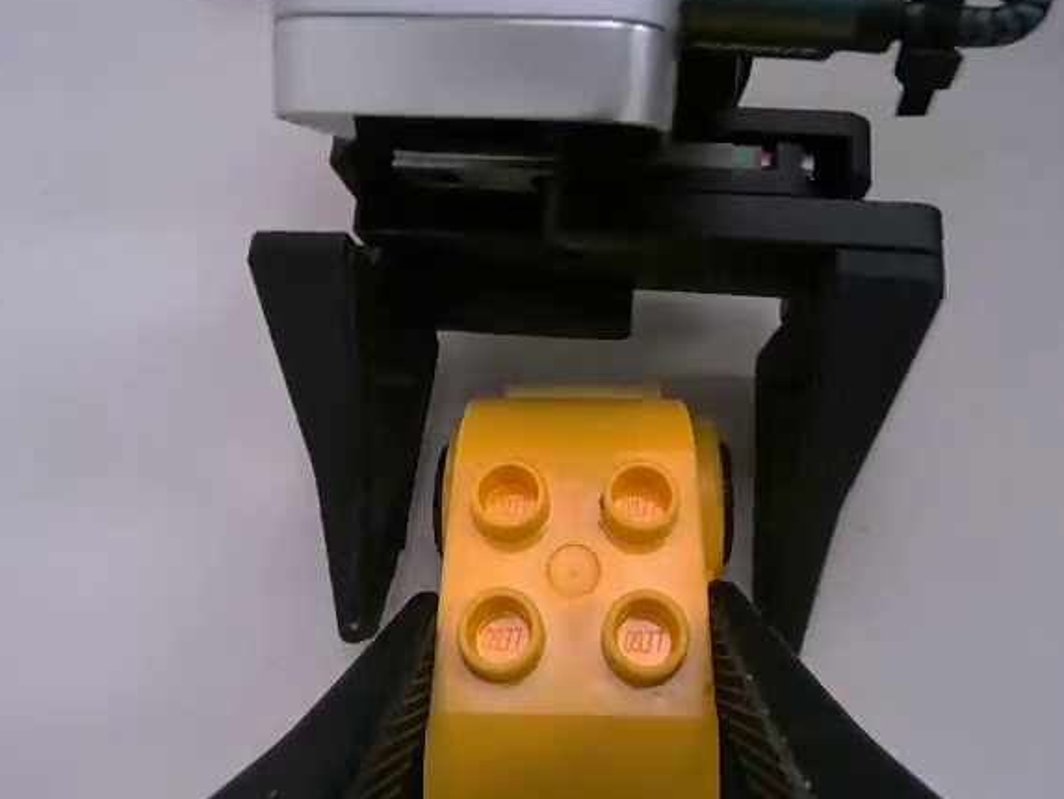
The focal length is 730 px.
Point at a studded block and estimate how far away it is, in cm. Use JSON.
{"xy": [574, 563], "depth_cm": 8.7}
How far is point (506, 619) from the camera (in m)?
0.084
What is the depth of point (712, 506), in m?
0.103
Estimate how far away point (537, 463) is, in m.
0.095
